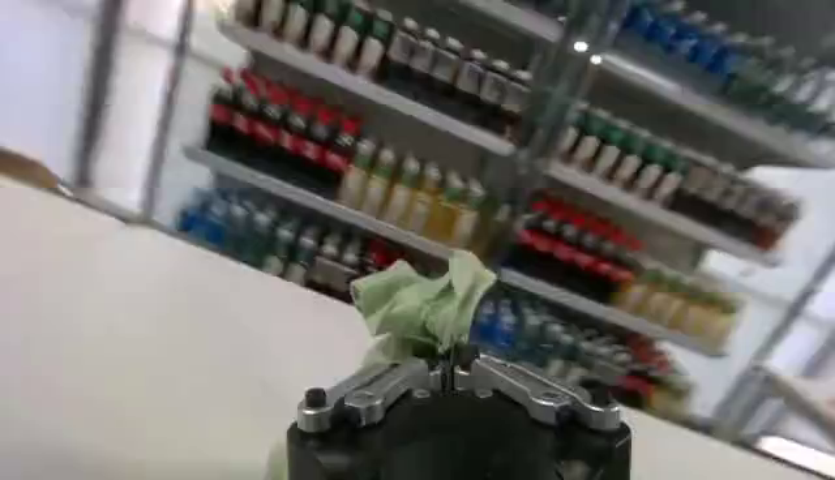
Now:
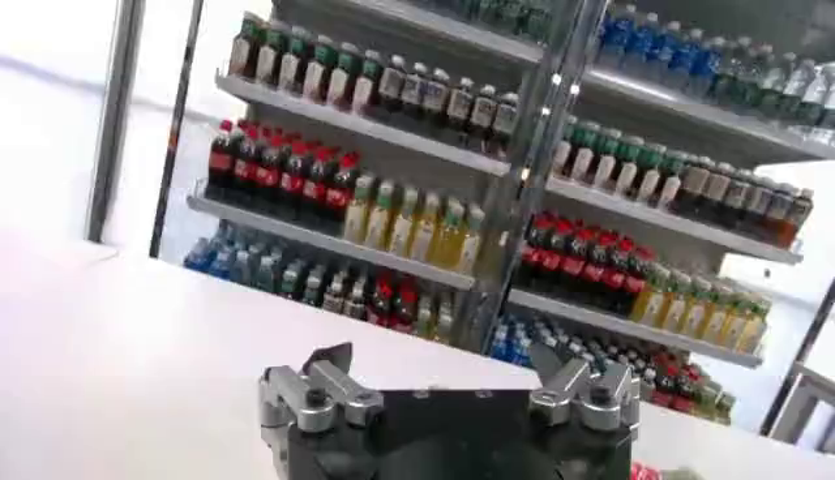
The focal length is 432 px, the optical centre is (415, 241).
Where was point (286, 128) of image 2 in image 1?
[287, 81]
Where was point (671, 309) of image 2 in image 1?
[650, 300]
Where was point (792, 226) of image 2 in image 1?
[776, 232]
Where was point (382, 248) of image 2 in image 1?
[379, 216]
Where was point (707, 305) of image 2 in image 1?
[685, 300]
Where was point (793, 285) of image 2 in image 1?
[766, 284]
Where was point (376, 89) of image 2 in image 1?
[385, 52]
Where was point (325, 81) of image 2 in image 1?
[333, 38]
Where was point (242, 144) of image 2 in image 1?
[243, 97]
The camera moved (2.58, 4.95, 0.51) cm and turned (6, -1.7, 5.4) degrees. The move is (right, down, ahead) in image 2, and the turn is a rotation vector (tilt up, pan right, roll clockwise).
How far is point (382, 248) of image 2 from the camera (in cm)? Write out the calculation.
Match in image 1: (379, 216)
Lens distortion: small
Without the rotation = (379, 216) rotated by (-6, 1.7, -5.4) degrees = (392, 264)
Shift in y = 264 - 248 = 16 px
Pixels from centre = 264 - 241 = 23 px
Depth = (focal length * move down - pixels from centre * move ahead) / shift = (432 * 4.95 - 23 * 0.51) / 16 = (2138.4 - 11.73) / 16 = 2126.67 / 16 = 132.9 cm
